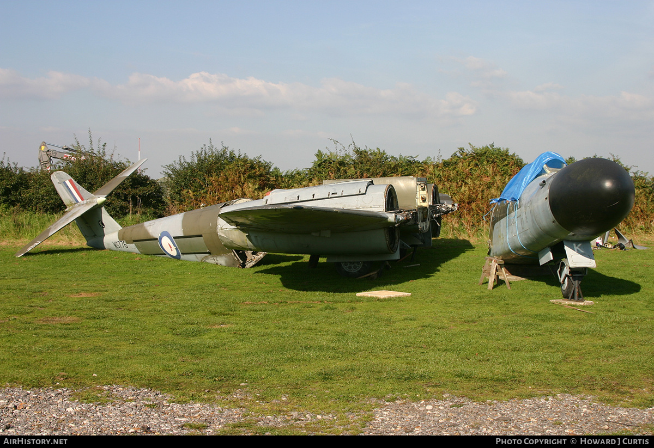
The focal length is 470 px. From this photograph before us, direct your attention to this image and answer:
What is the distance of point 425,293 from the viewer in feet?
33.9

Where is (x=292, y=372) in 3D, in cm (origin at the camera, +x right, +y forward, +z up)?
(-38, 517, -165)

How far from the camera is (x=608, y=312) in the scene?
26.9 ft

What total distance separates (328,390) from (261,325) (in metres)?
3.11

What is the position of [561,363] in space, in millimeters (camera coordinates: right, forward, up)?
(2779, 5508, -1652)

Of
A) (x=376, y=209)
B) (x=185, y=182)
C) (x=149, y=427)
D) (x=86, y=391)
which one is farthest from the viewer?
(x=185, y=182)

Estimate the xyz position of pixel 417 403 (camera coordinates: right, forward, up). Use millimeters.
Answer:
(833, 4270, -1651)

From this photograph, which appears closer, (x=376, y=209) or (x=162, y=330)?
(x=162, y=330)

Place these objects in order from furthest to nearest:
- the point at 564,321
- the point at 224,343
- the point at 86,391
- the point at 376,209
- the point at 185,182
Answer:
the point at 185,182
the point at 376,209
the point at 564,321
the point at 224,343
the point at 86,391

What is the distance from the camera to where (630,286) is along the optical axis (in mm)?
10453

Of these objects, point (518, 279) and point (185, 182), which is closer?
point (518, 279)

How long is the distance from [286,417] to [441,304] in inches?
231

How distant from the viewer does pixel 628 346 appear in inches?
243

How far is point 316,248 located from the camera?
1155cm

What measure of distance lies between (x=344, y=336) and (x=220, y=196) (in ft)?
54.7

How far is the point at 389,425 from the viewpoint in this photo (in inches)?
146

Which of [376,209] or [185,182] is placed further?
[185,182]

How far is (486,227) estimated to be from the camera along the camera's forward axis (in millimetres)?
20031

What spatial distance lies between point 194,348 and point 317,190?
6751mm

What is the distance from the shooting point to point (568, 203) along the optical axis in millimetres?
7898

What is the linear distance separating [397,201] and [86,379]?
28.8 ft

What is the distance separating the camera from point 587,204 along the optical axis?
766 cm

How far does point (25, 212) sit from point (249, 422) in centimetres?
2289
